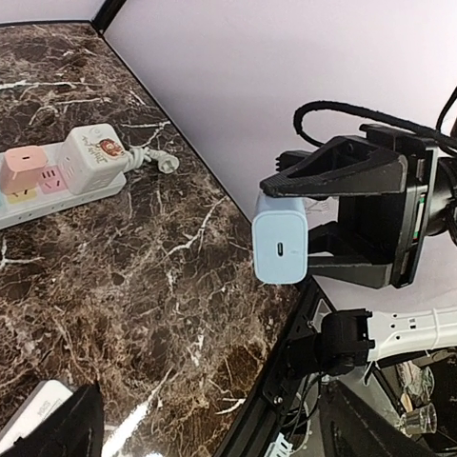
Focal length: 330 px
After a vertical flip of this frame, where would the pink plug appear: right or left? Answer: Left
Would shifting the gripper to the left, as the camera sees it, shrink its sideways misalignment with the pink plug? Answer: Yes
